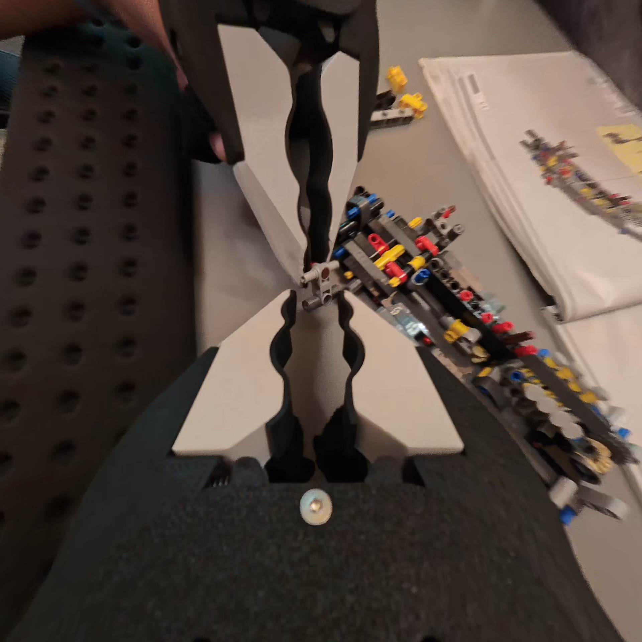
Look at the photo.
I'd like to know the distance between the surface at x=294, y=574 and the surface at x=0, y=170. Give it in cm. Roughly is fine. around 24 centimetres
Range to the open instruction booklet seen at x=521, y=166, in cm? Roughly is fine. around 23 centimetres
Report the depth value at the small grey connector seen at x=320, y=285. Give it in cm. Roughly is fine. around 14 centimetres
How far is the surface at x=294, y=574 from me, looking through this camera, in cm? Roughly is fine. around 4 centimetres
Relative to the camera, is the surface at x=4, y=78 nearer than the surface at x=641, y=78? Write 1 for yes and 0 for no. 1
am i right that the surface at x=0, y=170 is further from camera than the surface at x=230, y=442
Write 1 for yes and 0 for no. 1
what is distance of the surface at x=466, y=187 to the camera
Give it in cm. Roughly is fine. around 22 centimetres
